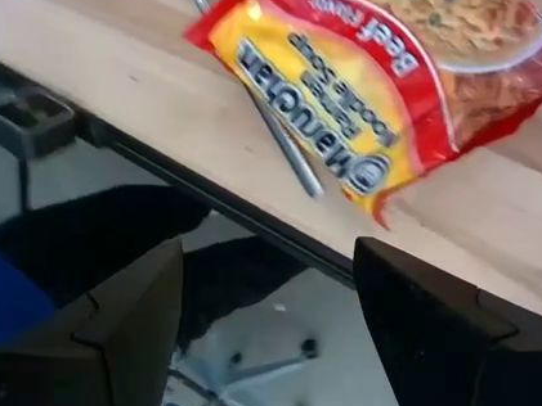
How far back from the lens is the surface at x=489, y=404? roughly 6.3 cm
the depth at the surface at x=353, y=72? roughly 18.1 cm
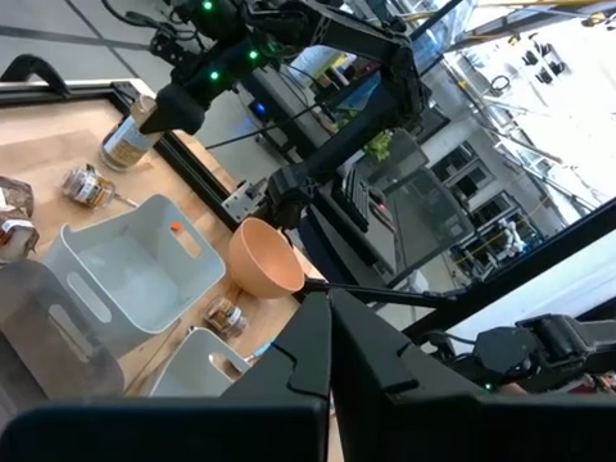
How far back from the lens is the surface at x=413, y=402? roughly 5.3 cm
the depth at the surface at x=77, y=350? roughly 34.3 cm
